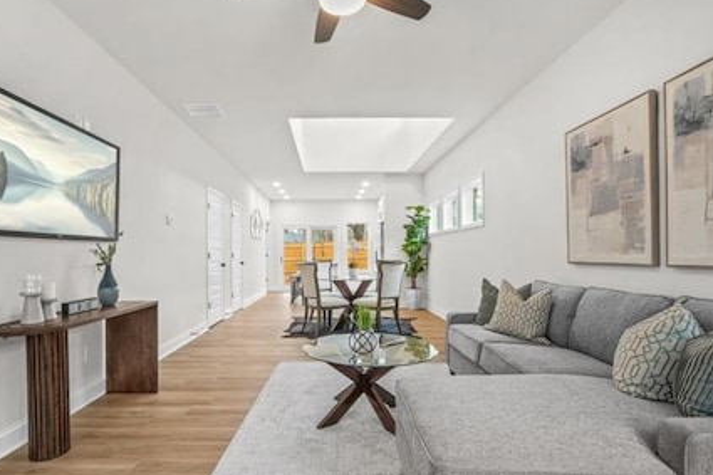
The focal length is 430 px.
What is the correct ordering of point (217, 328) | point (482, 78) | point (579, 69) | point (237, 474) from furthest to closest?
point (217, 328), point (482, 78), point (579, 69), point (237, 474)

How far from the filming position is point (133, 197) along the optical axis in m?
3.76

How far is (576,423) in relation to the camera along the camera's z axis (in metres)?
1.48

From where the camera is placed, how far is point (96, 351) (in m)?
3.18

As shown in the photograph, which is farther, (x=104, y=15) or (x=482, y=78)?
(x=482, y=78)

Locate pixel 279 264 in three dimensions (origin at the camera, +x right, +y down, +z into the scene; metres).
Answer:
(-2.23, 0.78, 12.08)

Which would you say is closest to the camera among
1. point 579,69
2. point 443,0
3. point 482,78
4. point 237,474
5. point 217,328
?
point 237,474

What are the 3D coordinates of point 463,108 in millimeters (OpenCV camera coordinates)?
(1169, -1416, 4832)

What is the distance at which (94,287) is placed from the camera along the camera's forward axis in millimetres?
3157

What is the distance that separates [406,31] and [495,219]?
2586mm

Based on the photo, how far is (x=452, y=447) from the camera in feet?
4.32

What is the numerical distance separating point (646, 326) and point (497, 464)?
46.4 inches

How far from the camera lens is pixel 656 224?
2.58 meters

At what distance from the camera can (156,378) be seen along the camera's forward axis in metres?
3.25

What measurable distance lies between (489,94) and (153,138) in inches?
133

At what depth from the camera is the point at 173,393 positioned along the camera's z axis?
324 centimetres

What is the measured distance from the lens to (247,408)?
2.91 metres

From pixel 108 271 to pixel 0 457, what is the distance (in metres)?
1.21

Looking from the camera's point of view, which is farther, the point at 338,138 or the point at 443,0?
the point at 338,138

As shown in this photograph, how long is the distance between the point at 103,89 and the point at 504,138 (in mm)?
3872

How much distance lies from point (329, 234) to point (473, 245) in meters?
6.93

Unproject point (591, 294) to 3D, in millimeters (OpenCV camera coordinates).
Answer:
(1517, 375, 2845)

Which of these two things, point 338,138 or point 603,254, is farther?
point 338,138
